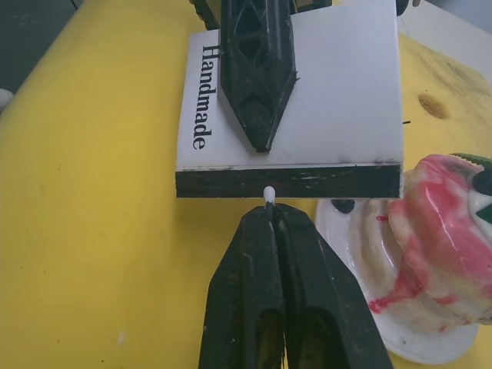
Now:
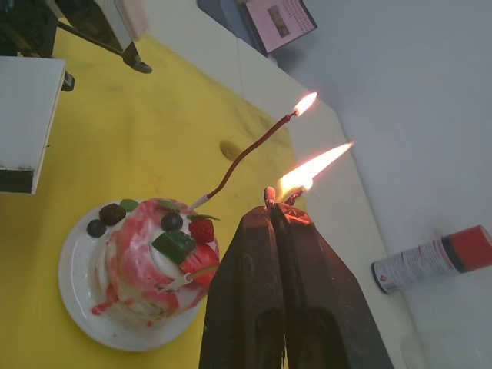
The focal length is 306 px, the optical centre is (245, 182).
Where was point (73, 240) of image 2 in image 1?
[323, 217]
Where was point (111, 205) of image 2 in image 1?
hidden
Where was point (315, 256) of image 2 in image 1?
on the gripper
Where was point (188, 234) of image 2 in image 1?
out of view
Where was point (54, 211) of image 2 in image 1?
hidden
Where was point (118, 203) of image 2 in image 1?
hidden
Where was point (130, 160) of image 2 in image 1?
hidden
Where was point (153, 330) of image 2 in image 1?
[444, 337]
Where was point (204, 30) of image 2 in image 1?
out of view
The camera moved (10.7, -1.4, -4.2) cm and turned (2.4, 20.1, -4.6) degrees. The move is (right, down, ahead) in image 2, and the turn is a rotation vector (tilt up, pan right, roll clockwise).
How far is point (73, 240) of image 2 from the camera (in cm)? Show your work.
In image 1: (323, 217)
Lens distortion: small
Corrected for the turn = (323, 217) rotated by (-2.4, -20.1, 4.6) degrees = (211, 231)
Shift in x = 211 - 73 = 138 px
Pixels from centre = 211 - 245 = -34 px
Depth = (focal length * move right - pixels from centre * move ahead) / shift = (306 * 10.7 - (-34) * (-4.2)) / 138 = (3274.2 - 142.8) / 138 = 3131.4 / 138 = 22.7 cm
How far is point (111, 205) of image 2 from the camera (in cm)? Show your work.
In image 1: hidden, so can't triangulate
Estimated depth ≈ 25.0 cm
